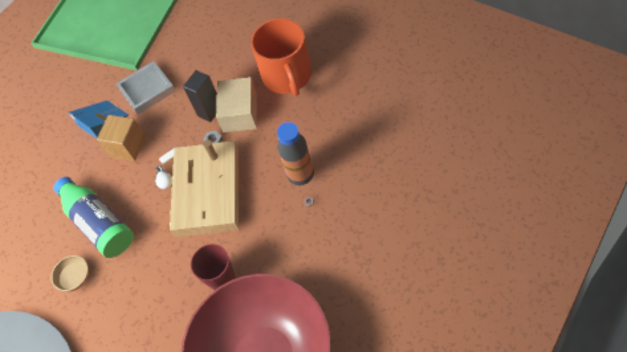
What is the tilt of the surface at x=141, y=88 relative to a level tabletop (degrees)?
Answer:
Around 1°
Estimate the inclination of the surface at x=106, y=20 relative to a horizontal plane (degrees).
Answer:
Around 0°
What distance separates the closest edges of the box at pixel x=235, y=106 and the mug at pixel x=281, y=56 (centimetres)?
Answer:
Around 2 centimeters
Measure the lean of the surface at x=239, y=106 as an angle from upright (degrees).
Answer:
Around 90°
